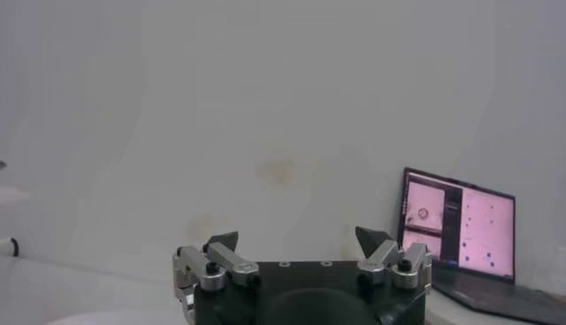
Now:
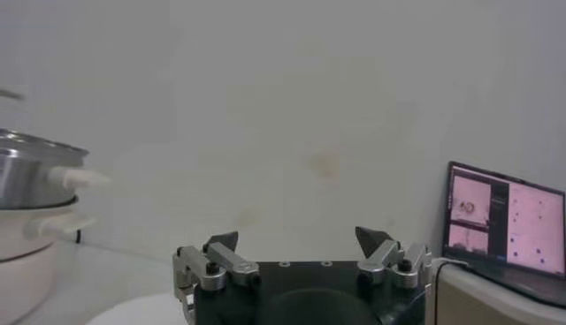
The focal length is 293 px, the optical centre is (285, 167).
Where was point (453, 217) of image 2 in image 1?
[407, 223]
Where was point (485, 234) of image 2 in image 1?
[439, 239]
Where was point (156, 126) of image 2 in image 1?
[104, 134]
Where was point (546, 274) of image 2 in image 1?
[495, 277]
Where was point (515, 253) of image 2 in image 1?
[466, 258]
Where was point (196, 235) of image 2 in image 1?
[146, 245]
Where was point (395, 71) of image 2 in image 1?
[351, 78]
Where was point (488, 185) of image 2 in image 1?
[442, 191]
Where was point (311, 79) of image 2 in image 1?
[265, 86]
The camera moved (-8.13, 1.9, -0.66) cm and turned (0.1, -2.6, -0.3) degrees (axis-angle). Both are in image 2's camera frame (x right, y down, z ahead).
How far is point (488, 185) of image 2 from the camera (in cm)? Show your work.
In image 1: (442, 191)
Lens distortion: small
Without the rotation = (442, 191) rotated by (-0.1, 2.6, 0.3) degrees = (459, 193)
Parallax in x = 459 - 488 = -29 px
Pixels from centre = 459 - 285 = 174 px
Depth = (focal length · move right - pixels from centre · move ahead) / parallax = (293 · (-8.13) - 174 · (-0.66)) / (-29) = (-2382.09 - (-114.84)) / (-29) = -2267.25 / (-29) = 78.2 cm
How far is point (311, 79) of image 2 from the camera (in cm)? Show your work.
In image 1: (265, 86)
Lens distortion: small
Without the rotation = (265, 86) rotated by (-0.1, 2.6, 0.3) degrees = (279, 87)
Parallax in x = 279 - 311 = -32 px
Pixels from centre = 279 - 285 = -6 px
Depth = (focal length · move right - pixels from centre · move ahead) / parallax = (293 · (-8.13) - (-6) · (-0.66)) / (-32) = (-2382.09 - 3.96) / (-32) = -2386.05 / (-32) = 74.6 cm
